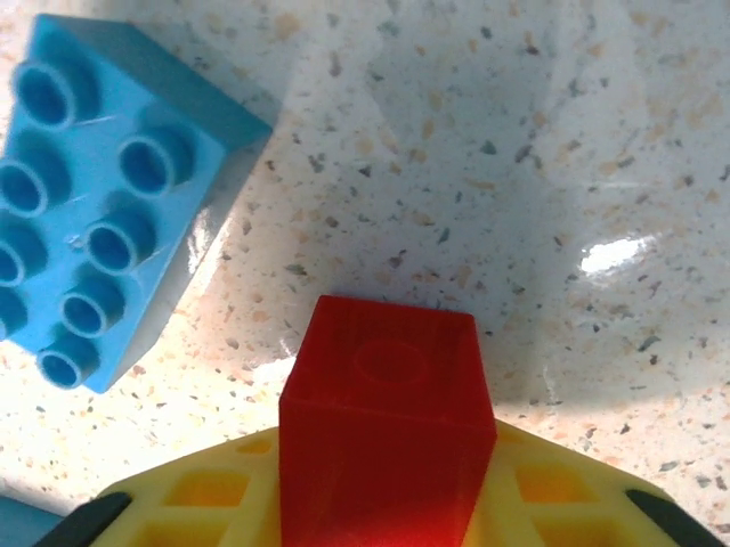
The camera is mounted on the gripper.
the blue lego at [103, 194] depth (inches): 2.8
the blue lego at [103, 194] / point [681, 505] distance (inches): 5.4
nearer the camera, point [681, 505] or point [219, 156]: point [219, 156]
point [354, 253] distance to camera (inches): 3.5
